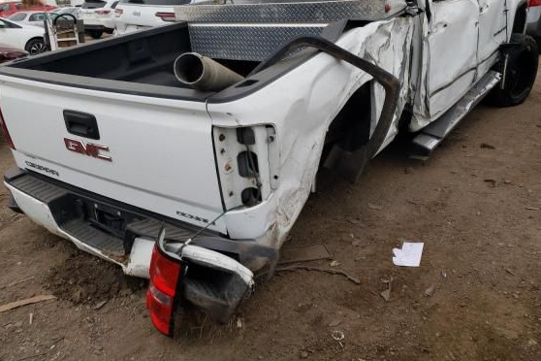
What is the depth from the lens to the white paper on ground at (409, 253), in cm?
307.7
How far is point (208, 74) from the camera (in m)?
2.16
